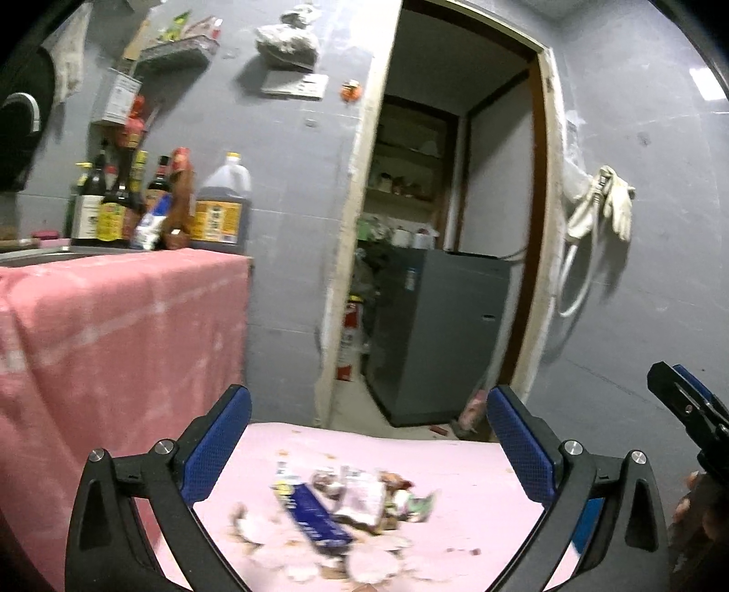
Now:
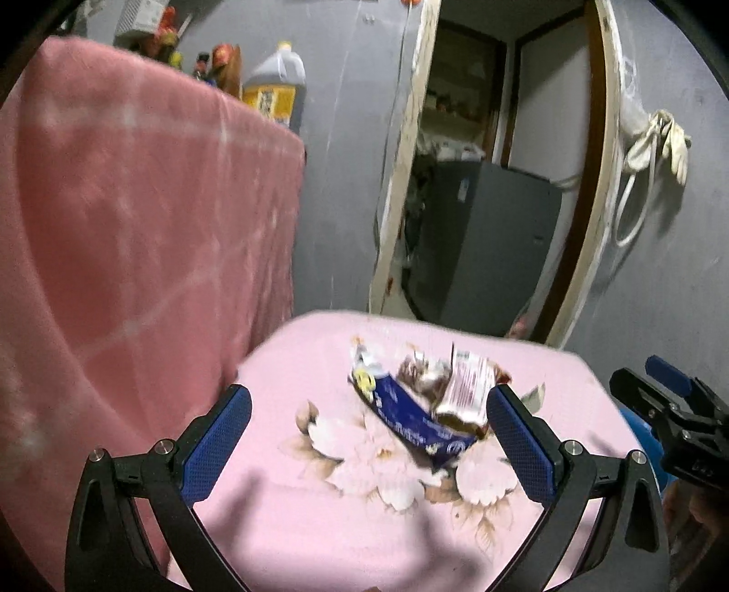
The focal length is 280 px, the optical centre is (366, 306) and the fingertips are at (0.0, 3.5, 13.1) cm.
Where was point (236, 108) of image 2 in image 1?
[169, 275]
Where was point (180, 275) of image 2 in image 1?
[141, 416]
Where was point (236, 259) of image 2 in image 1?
[183, 390]
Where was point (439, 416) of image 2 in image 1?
[337, 517]
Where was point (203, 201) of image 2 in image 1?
[150, 362]
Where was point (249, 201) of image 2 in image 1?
[191, 341]
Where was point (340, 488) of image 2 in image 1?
[259, 563]
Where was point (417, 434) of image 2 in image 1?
[317, 531]
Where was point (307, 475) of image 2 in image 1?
[237, 552]
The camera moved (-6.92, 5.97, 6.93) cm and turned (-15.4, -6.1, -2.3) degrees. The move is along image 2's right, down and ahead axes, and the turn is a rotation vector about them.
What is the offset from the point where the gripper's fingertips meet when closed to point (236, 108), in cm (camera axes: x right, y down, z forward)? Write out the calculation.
Same point in image 1: (169, 275)
Lens distortion: too large to triangulate
Depth by eye ≈ 16.6 cm
Right of the camera ≈ -10.5 cm
Down from the camera ≈ -16.1 cm
From the fingertips = (right, down, depth) - fingertips = (-10.5, -16.1, 16.6) - (0.0, 3.5, 13.1) = (-10.5, -19.6, 3.5) cm
Would the fingertips close on that exact spot? no
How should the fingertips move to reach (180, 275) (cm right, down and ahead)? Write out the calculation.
Same point in image 1: (141, 416)
Lens distortion: too large to triangulate
Depth by eye ≈ 15.2 cm
Right of the camera ≈ -12.1 cm
Down from the camera ≈ -2.0 cm
From the fingertips = (right, down, depth) - fingertips = (-12.1, -2.0, 15.2) - (0.0, 3.5, 13.1) = (-12.1, -5.5, 2.1) cm
Would the fingertips close on that exact spot? no
